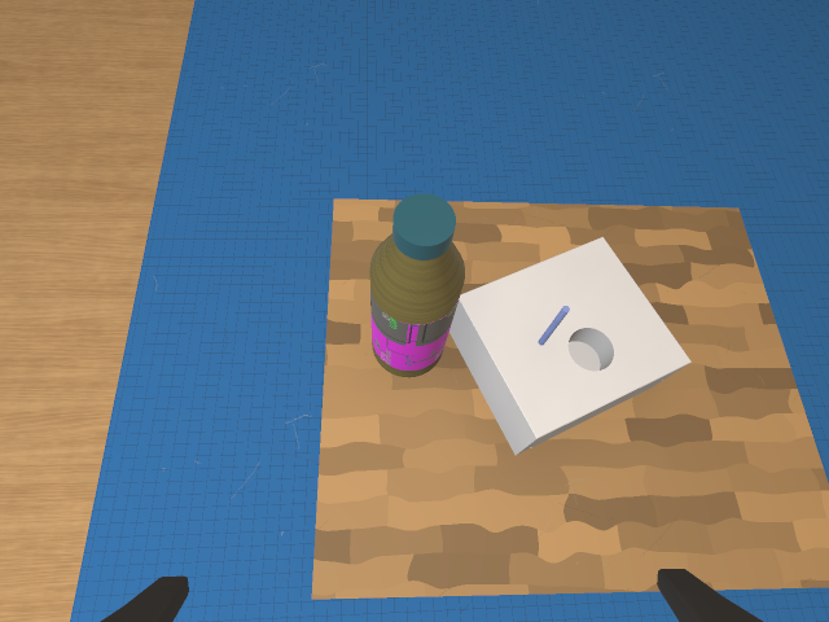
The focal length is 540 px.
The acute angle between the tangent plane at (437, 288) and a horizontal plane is 67 degrees.
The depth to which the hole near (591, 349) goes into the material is 0.024 metres.
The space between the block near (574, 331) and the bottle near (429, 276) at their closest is 0.006 metres.
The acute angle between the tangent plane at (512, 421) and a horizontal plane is 90 degrees.
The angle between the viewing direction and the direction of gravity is 25 degrees.
